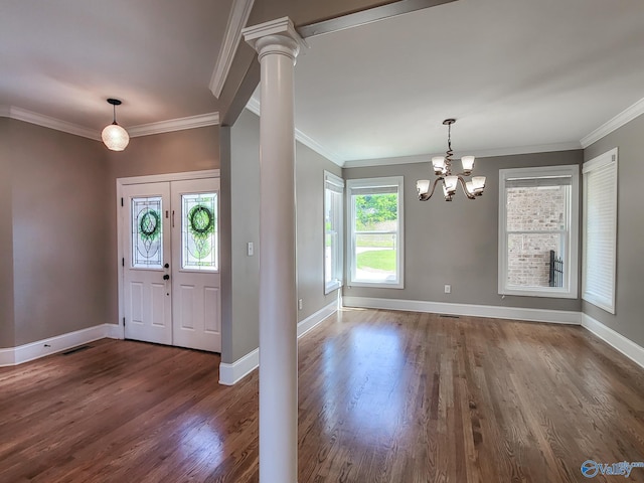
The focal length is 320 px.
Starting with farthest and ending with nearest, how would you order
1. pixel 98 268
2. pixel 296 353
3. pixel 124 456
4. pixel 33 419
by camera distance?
pixel 98 268, pixel 33 419, pixel 124 456, pixel 296 353

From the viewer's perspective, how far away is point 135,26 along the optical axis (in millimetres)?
2055

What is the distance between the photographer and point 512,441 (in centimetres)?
216

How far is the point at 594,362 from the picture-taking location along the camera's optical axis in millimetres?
3432

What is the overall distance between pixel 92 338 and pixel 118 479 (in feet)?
9.75

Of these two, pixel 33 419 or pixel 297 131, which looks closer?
pixel 33 419

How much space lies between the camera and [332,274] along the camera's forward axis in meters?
5.66

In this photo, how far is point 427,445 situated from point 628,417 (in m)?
1.66

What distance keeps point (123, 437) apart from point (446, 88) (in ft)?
12.4

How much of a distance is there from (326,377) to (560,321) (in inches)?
158

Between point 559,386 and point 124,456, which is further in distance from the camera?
point 559,386

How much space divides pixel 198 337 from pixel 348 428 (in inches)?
88.5

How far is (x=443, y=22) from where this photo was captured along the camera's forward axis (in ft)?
6.53

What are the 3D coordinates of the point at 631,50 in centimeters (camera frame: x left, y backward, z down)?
(-223, -230, -137)

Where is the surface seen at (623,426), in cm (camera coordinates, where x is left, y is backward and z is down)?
(-218, -232, 134)

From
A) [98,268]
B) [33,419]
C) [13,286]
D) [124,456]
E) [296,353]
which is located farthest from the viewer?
[98,268]

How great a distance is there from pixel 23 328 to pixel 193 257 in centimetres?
194

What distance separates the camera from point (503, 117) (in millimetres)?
3660

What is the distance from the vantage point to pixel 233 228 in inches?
120

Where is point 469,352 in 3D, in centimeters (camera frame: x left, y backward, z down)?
(-172, -373, 130)

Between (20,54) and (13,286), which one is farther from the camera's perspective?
(13,286)

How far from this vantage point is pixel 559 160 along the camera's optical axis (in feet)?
15.9

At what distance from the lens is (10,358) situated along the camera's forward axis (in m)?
3.44
